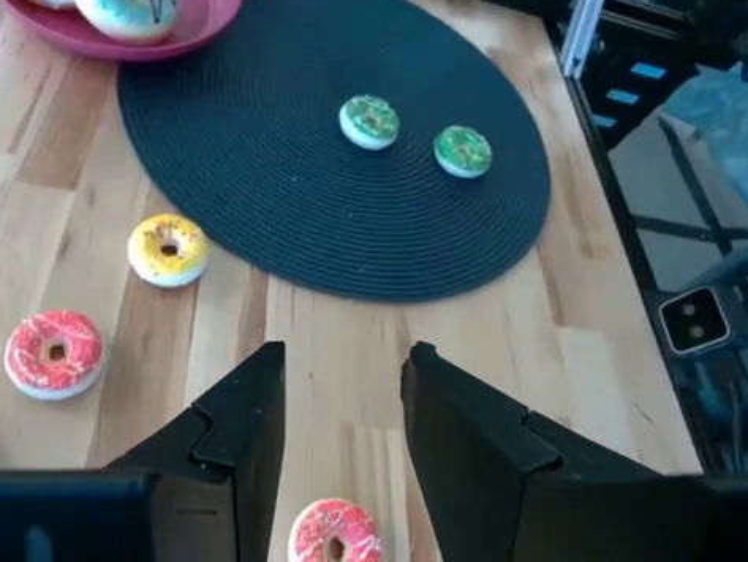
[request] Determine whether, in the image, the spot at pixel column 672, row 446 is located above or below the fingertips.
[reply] Below
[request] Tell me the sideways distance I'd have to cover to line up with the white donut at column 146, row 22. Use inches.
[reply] Left 5in
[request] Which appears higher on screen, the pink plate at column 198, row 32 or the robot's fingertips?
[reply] The pink plate at column 198, row 32
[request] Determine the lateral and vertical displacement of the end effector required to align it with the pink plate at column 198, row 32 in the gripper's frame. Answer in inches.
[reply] Left 4in, up 4in
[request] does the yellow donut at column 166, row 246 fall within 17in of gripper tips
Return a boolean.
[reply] True
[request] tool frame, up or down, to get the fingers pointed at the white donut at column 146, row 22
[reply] Up
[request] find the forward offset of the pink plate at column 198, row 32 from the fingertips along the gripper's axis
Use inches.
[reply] 15in
